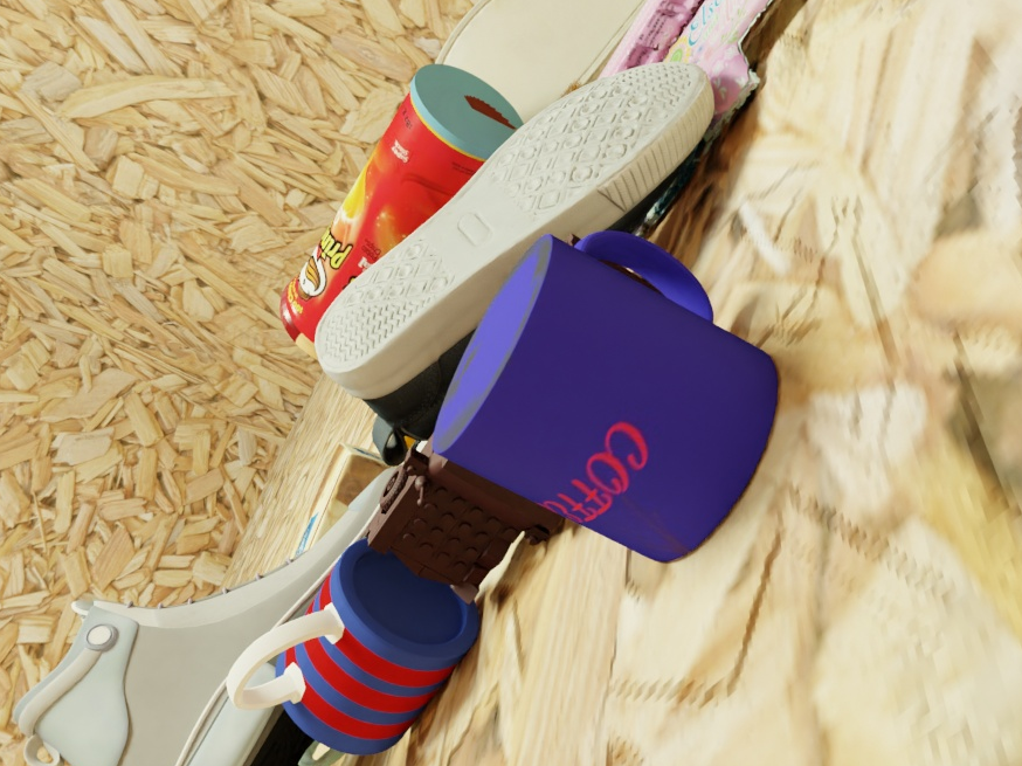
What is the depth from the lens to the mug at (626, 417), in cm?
36.3
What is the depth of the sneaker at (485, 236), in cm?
51.9
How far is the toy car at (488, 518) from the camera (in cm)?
46.7
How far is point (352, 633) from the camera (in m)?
0.472
